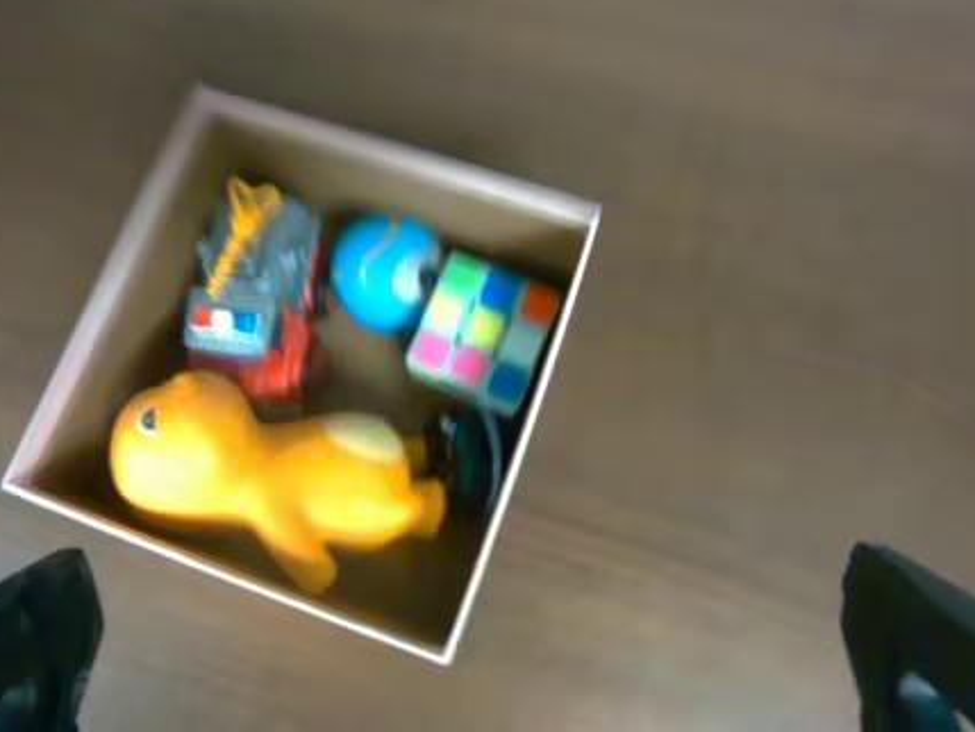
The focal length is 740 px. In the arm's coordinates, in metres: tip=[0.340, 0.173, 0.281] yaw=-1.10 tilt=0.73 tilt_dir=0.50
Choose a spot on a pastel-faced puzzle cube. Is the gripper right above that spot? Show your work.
Pastel-faced puzzle cube: at (489, 314)
Spot straight below the gripper: (466, 563)
Gap right in the image ≈ 0.011 m
Gap up in the image ≈ 0.109 m
Image right, in the arm's axes = (cos(yaw), sin(yaw)) = (cos(-1.10), sin(-1.10)) = (0.454, -0.891)
Image up, in the arm's axes = (-sin(yaw), cos(yaw)) = (0.891, 0.454)
Move = gap right · image right + gap up · image up = 0.011 · (0.454, -0.891) + 0.109 · (0.891, 0.454) = (0.102, 0.040) m
Goal = tip + move = (0.340, 0.173) + (0.102, 0.040) = (0.442, 0.213) m
Distance to move = √(0.102² + 0.040²) = 0.110 m
Lined up (within 0.02 m)? 0.110 ≥ 0.02, so no
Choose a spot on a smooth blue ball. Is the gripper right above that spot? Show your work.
Smooth blue ball: at (389, 246)
Spot straight below the gripper: (466, 563)
Gap right in the image ≈ -0.036 m
Gap up in the image ≈ 0.143 m
Image right, in the arm's axes = (cos(yaw), sin(yaw)) = (cos(-1.10), sin(-1.10)) = (0.454, -0.891)
Image up, in the arm's axes = (-sin(yaw), cos(yaw)) = (0.891, 0.454)
Move = gap right · image right + gap up · image up = -0.036 · (0.454, -0.891) + 0.143 · (0.891, 0.454) = (0.111, 0.097) m
Goal = tip + move = (0.340, 0.173) + (0.111, 0.097) = (0.451, 0.270) m
Distance to move = √(0.111² + 0.097²) = 0.147 m
Lined up (within 0.02 m)? 0.147 ≥ 0.02, so no
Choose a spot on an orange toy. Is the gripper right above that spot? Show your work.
Orange toy: at (307, 480)
Spot straight below the gripper: (466, 563)
Gap right in the image ≈ -0.066 m
Gap up in the image ≈ 0.034 m
Image right, in the arm's axes = (cos(yaw), sin(yaw)) = (cos(-1.10), sin(-1.10)) = (0.454, -0.891)
Image up, in the arm's axes = (-sin(yaw), cos(yaw)) = (0.891, 0.454)
Move = gap right · image right + gap up · image up = -0.066 · (0.454, -0.891) + 0.034 · (0.891, 0.454) = (0.000, 0.074) m
Goal = tip + move = (0.340, 0.173) + (0.000, 0.074) = (0.340, 0.247) m
Distance to move = √(0.000² + 0.074²) = 0.074 m
Lined up (within 0.02 m)? 0.074 ≥ 0.02, so no
